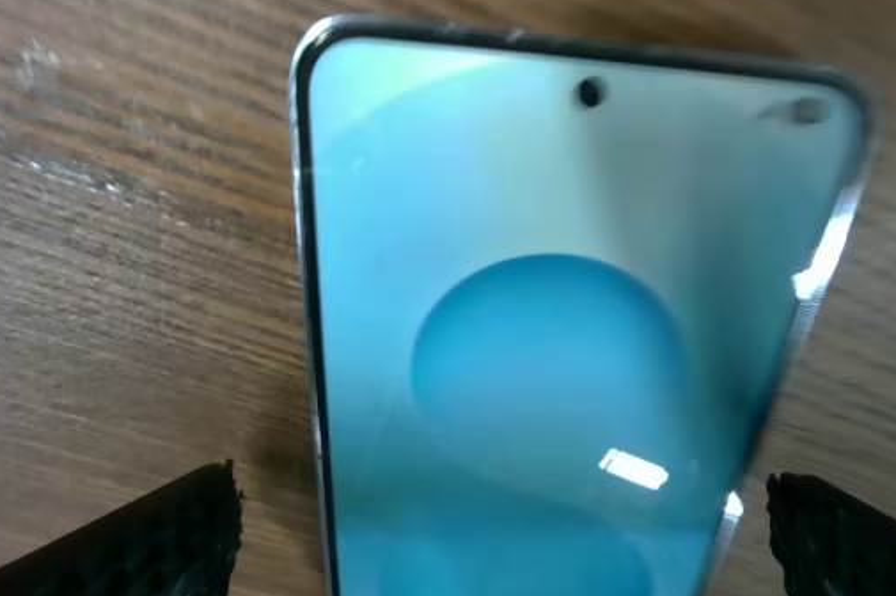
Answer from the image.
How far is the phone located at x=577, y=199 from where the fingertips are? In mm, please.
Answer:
51 mm.
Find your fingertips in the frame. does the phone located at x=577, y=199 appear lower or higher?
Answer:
Higher.
